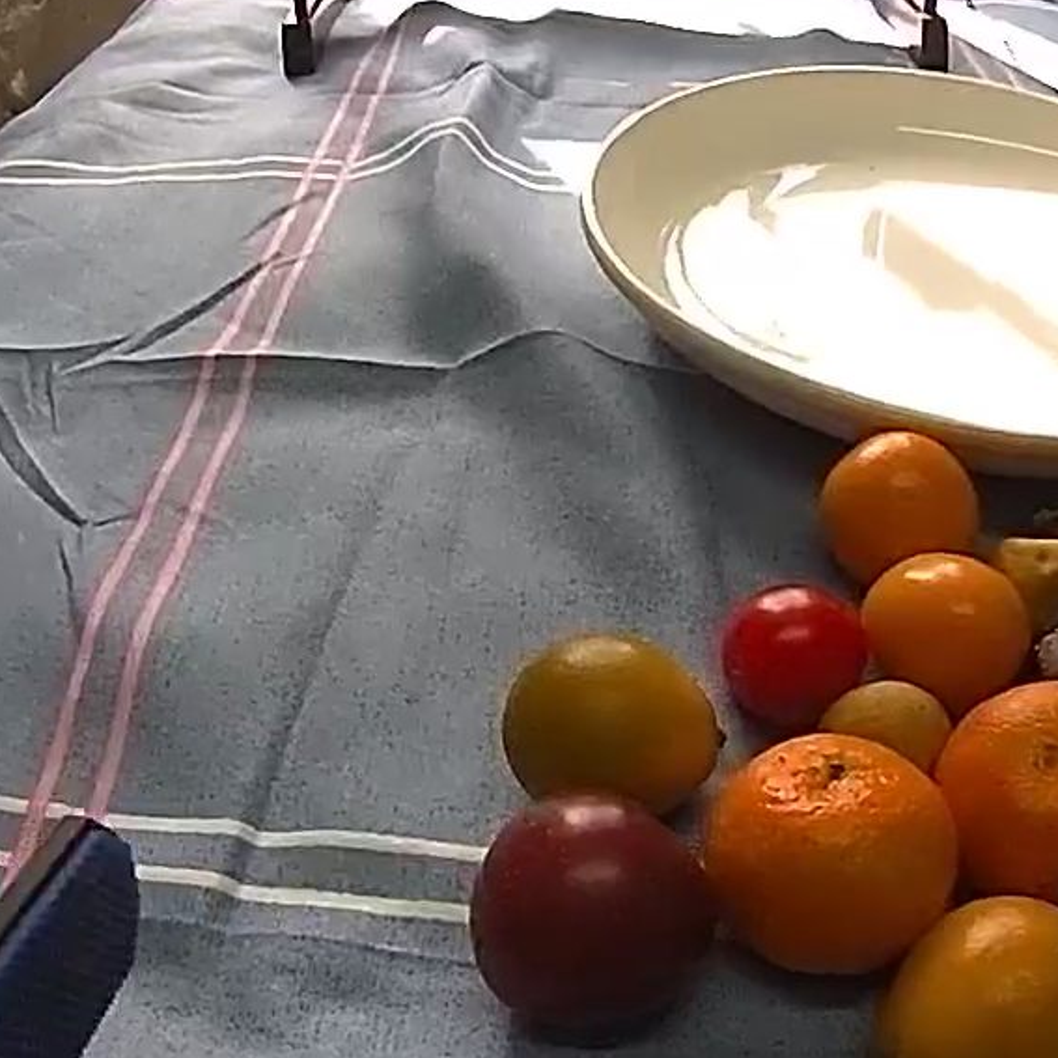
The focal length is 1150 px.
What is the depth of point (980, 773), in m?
0.199
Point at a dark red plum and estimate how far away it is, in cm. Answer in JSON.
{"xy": [594, 915], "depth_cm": 17.6}
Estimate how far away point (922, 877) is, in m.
0.183
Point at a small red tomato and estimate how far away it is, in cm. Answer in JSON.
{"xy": [795, 654], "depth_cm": 23.4}
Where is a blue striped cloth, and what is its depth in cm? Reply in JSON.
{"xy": [170, 594], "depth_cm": 27.0}
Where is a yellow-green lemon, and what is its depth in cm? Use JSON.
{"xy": [612, 719], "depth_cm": 21.0}
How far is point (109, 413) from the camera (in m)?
0.327
